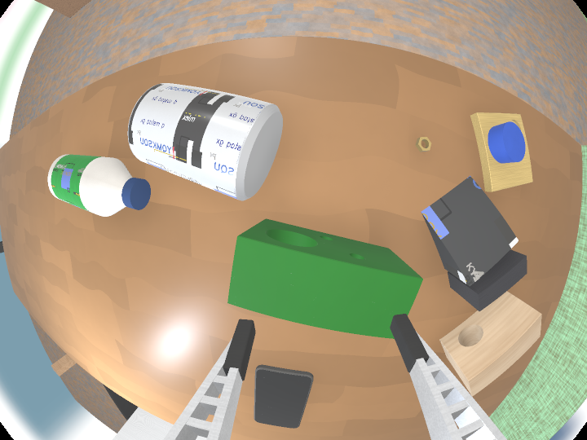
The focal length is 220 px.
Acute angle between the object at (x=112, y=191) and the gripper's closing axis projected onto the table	12°
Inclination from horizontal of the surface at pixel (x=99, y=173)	44°
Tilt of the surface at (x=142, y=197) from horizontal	90°
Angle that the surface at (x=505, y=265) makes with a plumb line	0°
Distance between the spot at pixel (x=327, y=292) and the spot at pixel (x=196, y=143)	0.120 m
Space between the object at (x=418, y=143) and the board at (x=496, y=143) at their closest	0.066 m
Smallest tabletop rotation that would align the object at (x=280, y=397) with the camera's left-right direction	83°
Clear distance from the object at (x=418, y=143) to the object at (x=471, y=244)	0.045 m
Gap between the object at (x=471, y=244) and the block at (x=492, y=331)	0.086 m
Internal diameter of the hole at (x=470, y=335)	0.032 m
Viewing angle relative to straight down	10°
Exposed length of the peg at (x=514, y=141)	0.024 m
